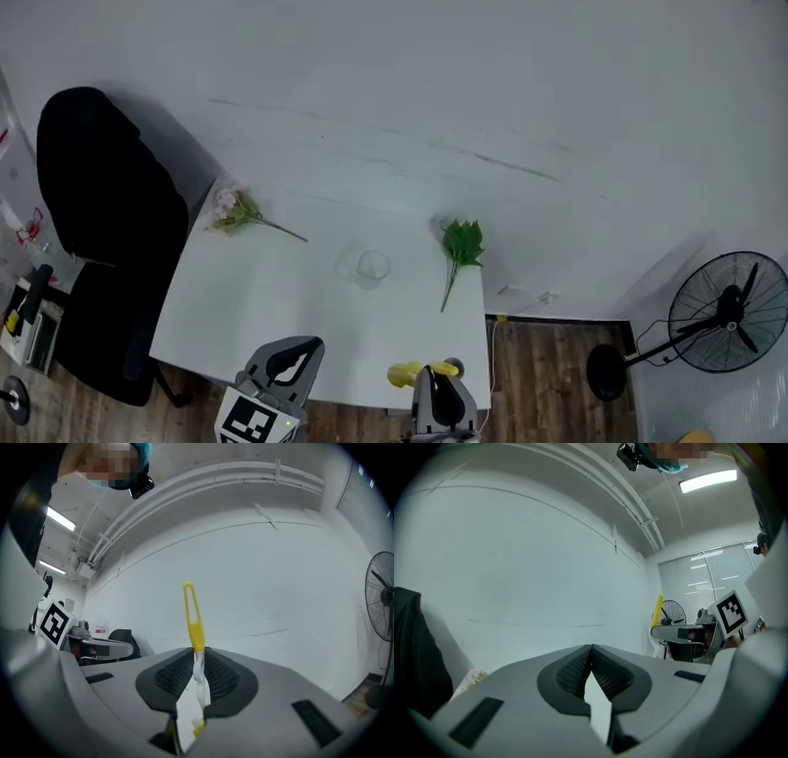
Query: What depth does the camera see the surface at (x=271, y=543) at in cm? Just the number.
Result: 68.9
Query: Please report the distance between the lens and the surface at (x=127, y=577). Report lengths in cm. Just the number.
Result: 130.3
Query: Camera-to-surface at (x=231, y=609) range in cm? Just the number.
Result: 67.9
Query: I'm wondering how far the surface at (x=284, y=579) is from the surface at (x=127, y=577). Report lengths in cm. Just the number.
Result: 202.0
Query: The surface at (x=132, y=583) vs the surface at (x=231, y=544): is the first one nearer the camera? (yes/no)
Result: No
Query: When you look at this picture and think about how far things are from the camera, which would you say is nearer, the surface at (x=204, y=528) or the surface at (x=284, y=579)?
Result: surface at (x=284, y=579)
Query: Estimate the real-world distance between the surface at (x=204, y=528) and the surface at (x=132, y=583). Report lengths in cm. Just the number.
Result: 126.4
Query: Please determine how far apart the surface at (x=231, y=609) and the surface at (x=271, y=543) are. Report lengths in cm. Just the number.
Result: 78.9
